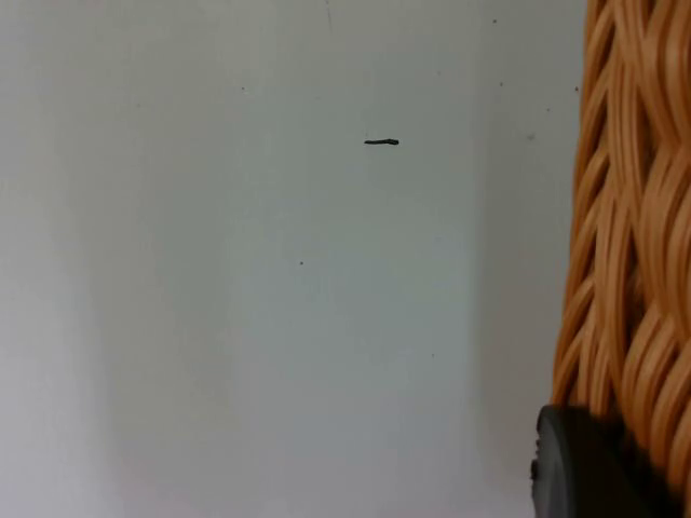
Which has more distance from the camera: the spot at (295, 305) or the spot at (86, 124)? The spot at (295, 305).
Which has more distance from the camera: the spot at (531, 448) or the smooth white bench at (270, 281)? The spot at (531, 448).
Find the distance between the spot at (247, 171) and the camera. Measure in mm. 244 millimetres.
depth from camera for the spot at (559, 32)
Measure in mm. 272 millimetres.
In this image, is the spot at (448, 153) over 200 millimetres away from the camera? (yes/no) Yes.
Tell me if the spot at (152, 235) is beyond 200 millimetres from the camera. (yes/no) Yes.
How much distance lies between the smooth white bench at (270, 281) and the spot at (559, 32), point to point (mm)? 155 millimetres.
